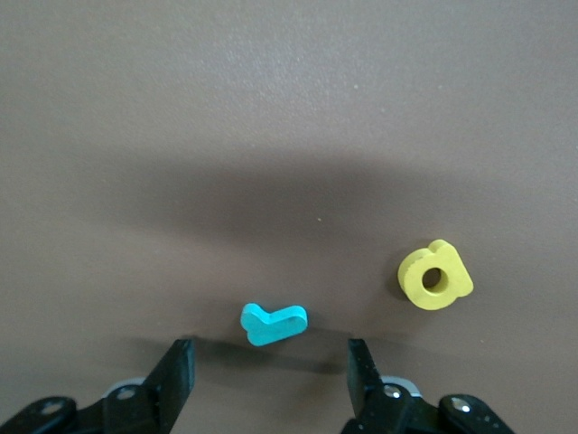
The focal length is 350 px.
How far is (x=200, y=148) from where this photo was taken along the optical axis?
132 millimetres

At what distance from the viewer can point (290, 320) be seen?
14.3 cm

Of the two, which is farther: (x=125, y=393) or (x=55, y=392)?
(x=55, y=392)

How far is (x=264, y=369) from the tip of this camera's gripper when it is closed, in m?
0.01

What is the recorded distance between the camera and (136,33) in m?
0.12

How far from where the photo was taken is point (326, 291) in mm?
146

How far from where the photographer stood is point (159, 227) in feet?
0.46

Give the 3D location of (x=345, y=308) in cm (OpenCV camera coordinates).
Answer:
(2.3, 3.7, 14.8)

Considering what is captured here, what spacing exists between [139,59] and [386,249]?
117mm

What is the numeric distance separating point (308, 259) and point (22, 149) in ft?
0.39

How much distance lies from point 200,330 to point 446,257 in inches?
4.18

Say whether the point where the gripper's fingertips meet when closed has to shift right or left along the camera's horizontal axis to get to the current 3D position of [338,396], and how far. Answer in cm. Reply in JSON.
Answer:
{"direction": "right", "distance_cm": 3.1}

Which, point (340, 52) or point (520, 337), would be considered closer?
point (340, 52)

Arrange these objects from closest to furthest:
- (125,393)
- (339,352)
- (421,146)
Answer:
(125,393) → (421,146) → (339,352)

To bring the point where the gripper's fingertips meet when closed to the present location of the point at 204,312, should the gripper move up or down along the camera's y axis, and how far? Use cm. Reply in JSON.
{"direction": "up", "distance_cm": 2.3}

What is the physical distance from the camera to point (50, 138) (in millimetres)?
131

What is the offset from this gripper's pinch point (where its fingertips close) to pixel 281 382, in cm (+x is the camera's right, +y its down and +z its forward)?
(0.6, 1.0, -0.8)

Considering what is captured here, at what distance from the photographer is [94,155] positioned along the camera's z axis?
5.23 inches

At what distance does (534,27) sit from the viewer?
0.12 metres

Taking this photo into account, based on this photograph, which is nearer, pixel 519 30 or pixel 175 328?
pixel 519 30

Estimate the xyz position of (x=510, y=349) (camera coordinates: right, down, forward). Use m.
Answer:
(0.096, 0.056, 0.153)

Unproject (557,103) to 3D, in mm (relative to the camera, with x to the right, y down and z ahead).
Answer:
(98, -43, 128)

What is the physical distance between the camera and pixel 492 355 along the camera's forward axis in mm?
153

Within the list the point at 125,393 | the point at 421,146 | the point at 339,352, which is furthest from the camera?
the point at 339,352

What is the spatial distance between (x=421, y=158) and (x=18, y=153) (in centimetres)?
15.4

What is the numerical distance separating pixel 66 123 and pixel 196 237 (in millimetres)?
64

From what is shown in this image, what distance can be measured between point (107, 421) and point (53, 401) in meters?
0.02
